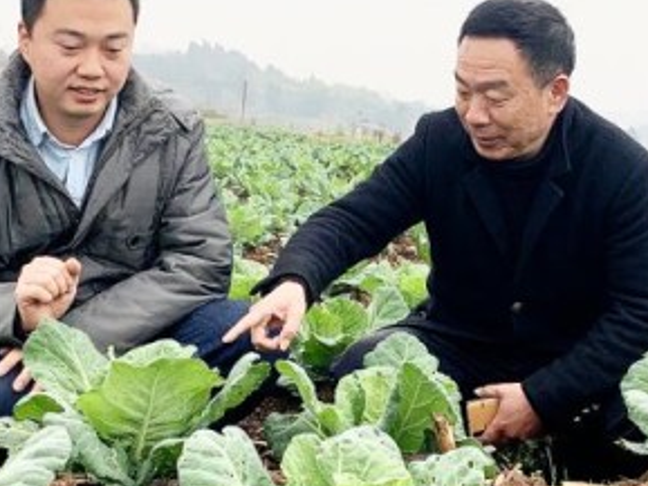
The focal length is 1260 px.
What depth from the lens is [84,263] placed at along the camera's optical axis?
11.9 feet

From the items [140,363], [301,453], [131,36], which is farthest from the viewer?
[131,36]

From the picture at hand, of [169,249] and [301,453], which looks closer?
[301,453]

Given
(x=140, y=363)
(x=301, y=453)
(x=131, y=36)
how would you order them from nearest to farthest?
(x=301, y=453), (x=140, y=363), (x=131, y=36)

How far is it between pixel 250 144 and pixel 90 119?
18.4 metres

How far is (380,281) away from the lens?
5.22 meters

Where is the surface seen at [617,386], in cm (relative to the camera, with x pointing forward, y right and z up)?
(348, 81, -39)

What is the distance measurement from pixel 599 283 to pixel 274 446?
1.13 meters

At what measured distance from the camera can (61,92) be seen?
3.29m

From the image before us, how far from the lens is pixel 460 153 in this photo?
3.66 metres

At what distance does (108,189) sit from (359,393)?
1067 mm

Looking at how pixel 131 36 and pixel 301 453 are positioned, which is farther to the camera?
pixel 131 36

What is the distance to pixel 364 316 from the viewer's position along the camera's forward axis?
13.8 feet

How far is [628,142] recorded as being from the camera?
355cm

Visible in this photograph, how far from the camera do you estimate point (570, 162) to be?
3511 mm

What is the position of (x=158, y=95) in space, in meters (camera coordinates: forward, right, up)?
(3.66, -0.48, 0.43)

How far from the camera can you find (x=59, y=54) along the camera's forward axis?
127 inches

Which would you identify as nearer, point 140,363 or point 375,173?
point 140,363

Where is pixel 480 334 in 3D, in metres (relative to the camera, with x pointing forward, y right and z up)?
(3.86, 0.48, -0.28)

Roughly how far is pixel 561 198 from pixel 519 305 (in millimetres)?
389

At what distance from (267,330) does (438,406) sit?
0.69m

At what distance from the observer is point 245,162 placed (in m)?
15.7

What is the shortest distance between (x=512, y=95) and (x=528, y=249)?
0.54 m
